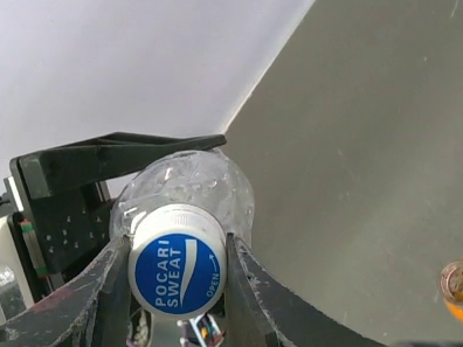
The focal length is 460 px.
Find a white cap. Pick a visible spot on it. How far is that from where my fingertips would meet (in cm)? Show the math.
Where the fingertips would meet: pixel (180, 244), depth: about 14.9 cm
White cap: pixel (177, 257), depth: about 13.0 cm
Ahead = object depth - fingertip depth = 13.0 - 14.9 = -1.9 cm
Right of the fingertips: about 0.0 cm
Down from the fingertips: about 0.1 cm
Distance = sqrt(ahead^2 + right^2 + down^2) = sqrt((-1.9)^2 + 0.0^2 + 0.1^2) = 1.9 cm
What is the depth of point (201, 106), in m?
0.86
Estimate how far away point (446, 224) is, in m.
0.48
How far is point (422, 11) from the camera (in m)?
0.58
